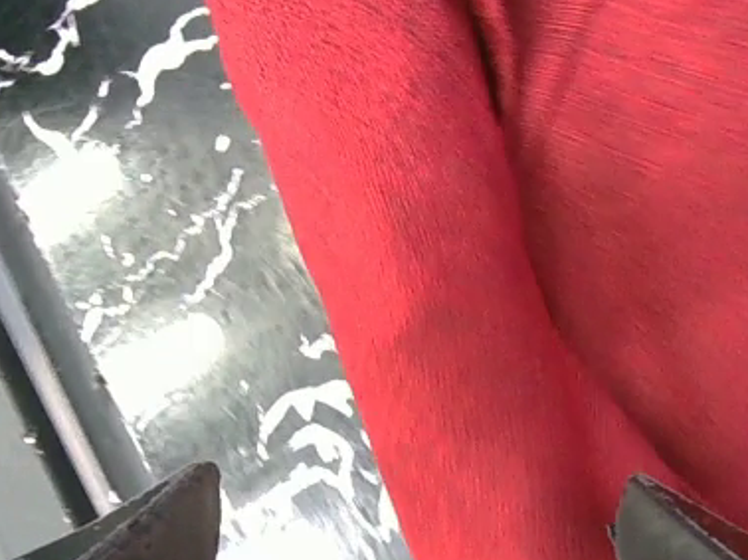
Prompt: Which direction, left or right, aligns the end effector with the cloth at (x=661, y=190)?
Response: right

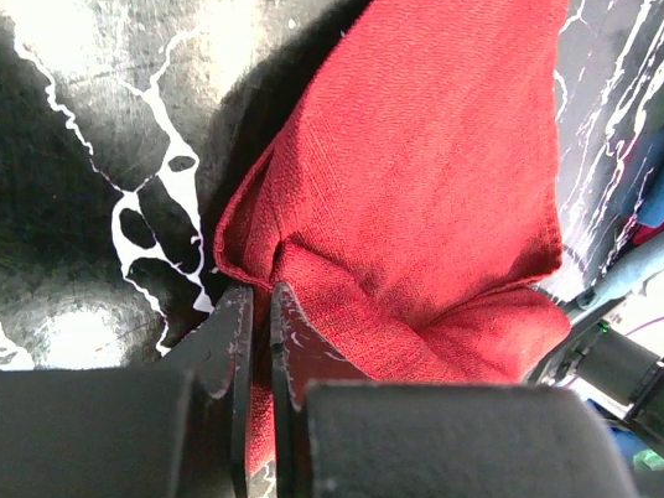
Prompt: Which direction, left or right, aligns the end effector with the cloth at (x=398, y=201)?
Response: right

